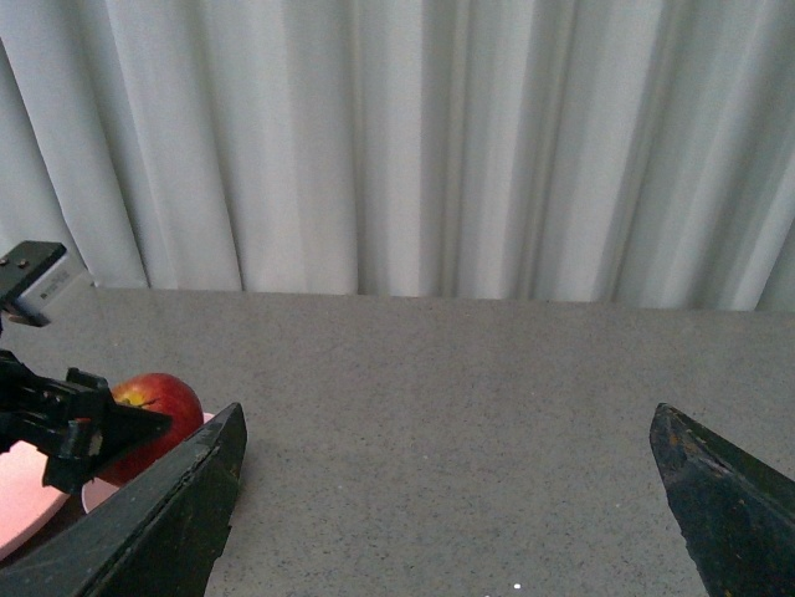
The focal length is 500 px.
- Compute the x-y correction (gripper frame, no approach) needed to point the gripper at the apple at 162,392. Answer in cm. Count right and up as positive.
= (-18.5, -17.1)
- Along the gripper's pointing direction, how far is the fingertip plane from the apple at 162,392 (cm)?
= 20.9
